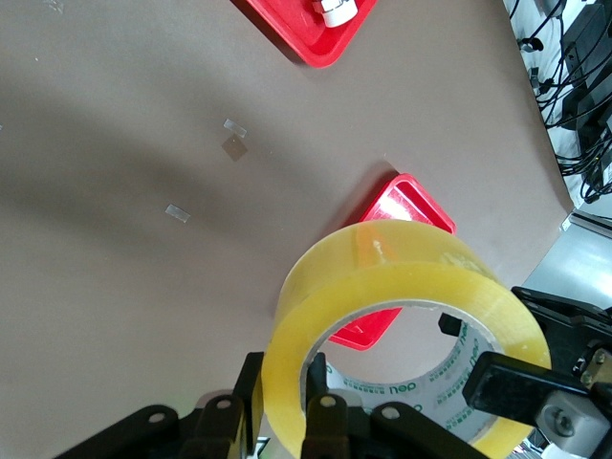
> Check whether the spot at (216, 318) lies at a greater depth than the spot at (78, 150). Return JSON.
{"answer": true}
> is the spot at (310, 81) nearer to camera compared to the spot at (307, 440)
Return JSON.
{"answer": false}
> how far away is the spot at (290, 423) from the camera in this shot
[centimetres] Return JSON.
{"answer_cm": 14.7}
